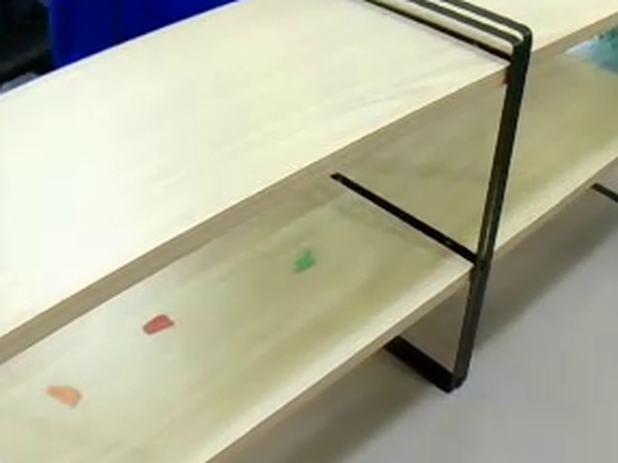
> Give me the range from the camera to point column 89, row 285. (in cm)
33.8 centimetres
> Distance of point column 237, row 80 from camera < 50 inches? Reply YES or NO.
YES
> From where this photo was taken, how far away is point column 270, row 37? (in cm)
52.4 centimetres
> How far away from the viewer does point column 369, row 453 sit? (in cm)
66.8 centimetres
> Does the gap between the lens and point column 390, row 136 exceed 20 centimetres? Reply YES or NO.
YES
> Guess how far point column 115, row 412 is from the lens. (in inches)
19.8 inches
